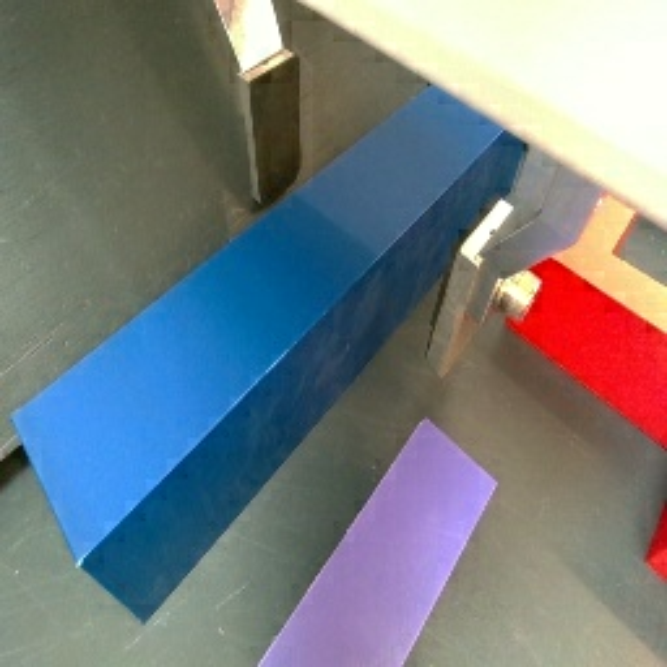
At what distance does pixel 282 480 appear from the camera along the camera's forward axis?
0.414ft

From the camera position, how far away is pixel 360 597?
0.081 meters

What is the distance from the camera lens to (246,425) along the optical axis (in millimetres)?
104

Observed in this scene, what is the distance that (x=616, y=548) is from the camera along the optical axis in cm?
11.5

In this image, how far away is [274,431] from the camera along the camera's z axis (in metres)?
0.116

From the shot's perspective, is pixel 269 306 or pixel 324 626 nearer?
pixel 324 626

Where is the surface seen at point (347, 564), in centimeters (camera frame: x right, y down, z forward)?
(0.5, 3.6, 8.5)

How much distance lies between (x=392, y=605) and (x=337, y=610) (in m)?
0.011

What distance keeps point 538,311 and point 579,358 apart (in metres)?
0.018

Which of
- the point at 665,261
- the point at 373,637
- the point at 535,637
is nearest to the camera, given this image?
the point at 373,637

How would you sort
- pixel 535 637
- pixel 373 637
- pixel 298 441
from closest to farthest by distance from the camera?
pixel 373 637, pixel 535 637, pixel 298 441

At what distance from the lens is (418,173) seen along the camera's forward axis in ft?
0.467

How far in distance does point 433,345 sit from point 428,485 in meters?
0.055

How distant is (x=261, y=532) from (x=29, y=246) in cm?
9.7

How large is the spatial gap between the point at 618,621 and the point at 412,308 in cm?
9.4

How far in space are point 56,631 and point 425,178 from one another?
14.8cm

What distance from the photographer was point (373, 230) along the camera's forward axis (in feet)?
0.416

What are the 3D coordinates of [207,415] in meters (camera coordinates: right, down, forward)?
(-0.028, 0.014, 0.095)

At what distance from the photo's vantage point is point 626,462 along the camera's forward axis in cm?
12.8

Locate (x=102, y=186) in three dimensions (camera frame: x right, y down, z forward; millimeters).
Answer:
(-75, -38, 137)

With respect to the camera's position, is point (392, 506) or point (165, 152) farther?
point (165, 152)

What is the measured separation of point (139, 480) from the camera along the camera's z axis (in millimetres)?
87

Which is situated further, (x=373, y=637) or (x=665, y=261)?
(x=665, y=261)
